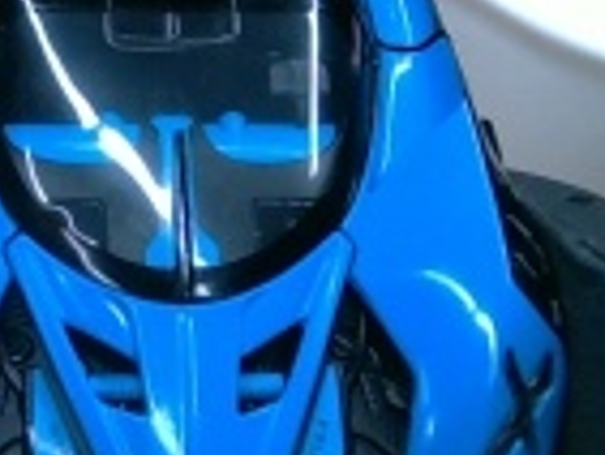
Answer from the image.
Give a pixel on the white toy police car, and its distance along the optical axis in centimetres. I'd need a view that shows the white toy police car, and this one doesn't.
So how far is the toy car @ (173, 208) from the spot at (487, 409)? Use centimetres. ~2.8 cm.
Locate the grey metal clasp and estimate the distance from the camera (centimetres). I don't see the grey metal clasp anywhere in the frame.
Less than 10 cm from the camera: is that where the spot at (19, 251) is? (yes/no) Yes.
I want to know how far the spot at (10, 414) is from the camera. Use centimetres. ~6.7 cm.
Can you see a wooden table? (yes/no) No.
